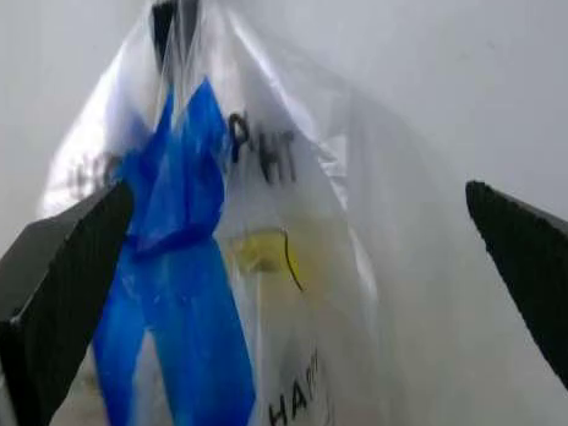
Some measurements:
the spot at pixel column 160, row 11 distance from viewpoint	0.341 m.
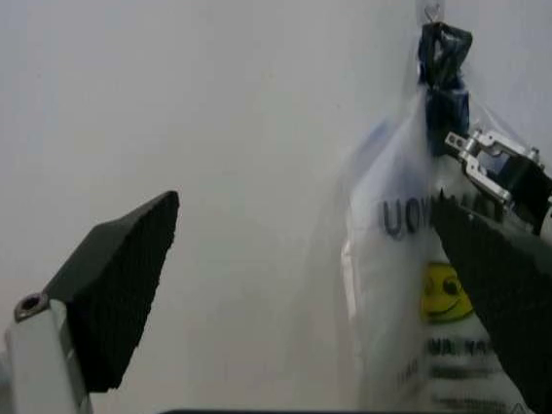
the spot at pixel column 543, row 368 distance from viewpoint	0.077 m.
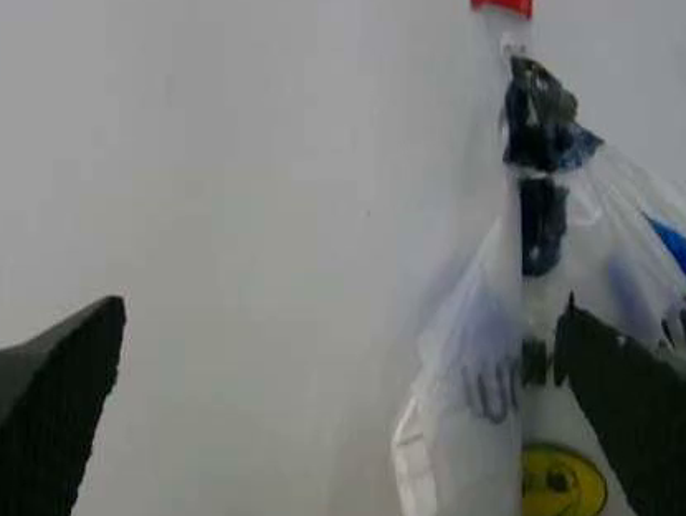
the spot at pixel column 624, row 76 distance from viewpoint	0.529 m.
